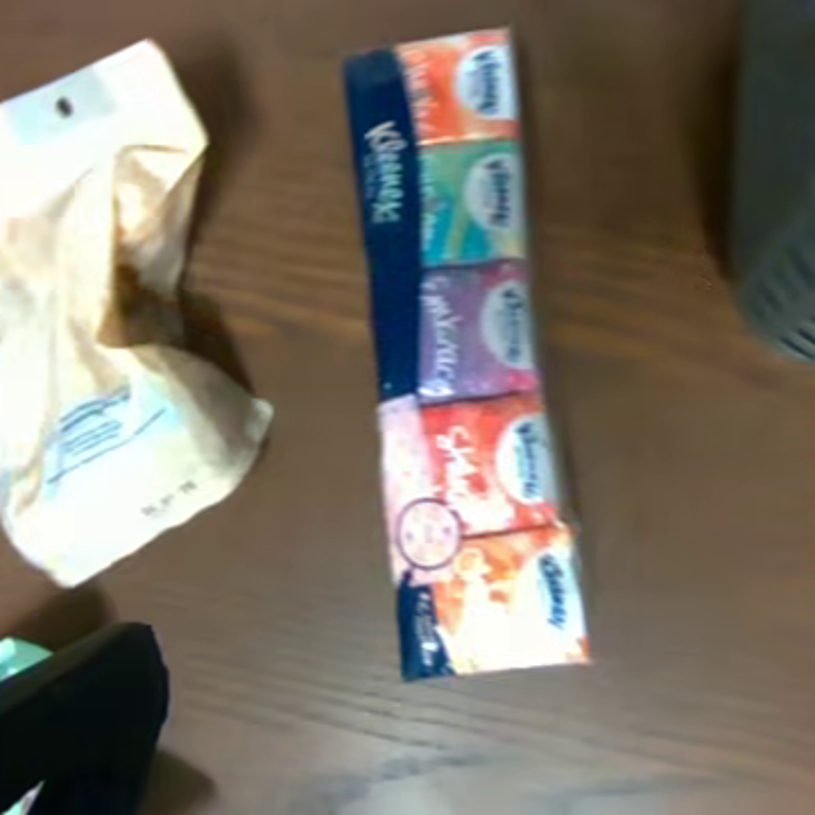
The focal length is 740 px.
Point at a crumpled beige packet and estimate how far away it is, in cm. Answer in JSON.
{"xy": [91, 320], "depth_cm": 29.6}
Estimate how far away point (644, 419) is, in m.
0.347
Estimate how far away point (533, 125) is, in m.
0.365
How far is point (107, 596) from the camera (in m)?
0.336
